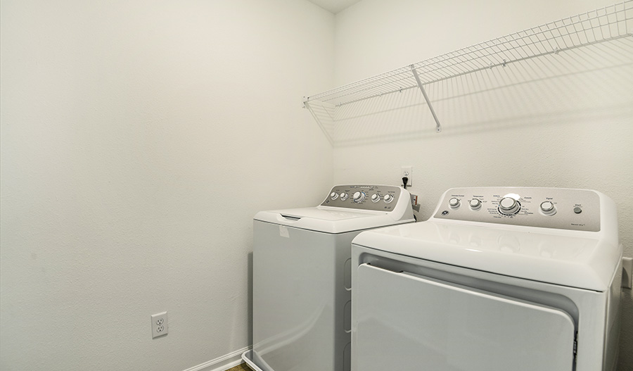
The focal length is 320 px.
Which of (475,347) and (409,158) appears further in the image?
(409,158)

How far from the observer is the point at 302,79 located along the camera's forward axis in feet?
6.70

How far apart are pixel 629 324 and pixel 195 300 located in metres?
1.80

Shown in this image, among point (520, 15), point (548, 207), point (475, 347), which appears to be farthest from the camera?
point (520, 15)

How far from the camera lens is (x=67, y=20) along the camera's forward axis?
1.25 m

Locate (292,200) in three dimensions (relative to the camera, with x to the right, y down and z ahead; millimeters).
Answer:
(-149, 98, 1993)

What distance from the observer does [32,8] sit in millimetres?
1183

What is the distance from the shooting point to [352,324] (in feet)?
3.51

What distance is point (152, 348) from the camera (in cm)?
147

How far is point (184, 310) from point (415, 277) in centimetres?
121

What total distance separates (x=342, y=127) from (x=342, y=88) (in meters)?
0.42

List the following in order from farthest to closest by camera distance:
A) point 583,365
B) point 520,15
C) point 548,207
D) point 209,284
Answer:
point 209,284 → point 520,15 → point 548,207 → point 583,365

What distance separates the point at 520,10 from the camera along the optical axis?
4.48 ft

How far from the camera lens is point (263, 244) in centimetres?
160

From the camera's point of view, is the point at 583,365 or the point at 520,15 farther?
the point at 520,15

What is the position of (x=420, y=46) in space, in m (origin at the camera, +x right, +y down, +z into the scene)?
(0.57, -0.76, 1.73)

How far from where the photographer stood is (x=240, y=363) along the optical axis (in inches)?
68.9

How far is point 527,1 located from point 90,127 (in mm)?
1913

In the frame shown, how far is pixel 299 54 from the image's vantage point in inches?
79.9

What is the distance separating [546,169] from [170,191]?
1677 mm

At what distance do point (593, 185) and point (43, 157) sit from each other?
6.92 ft

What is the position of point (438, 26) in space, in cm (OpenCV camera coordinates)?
(64, -83, 165)

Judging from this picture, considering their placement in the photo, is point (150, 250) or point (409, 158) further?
point (409, 158)
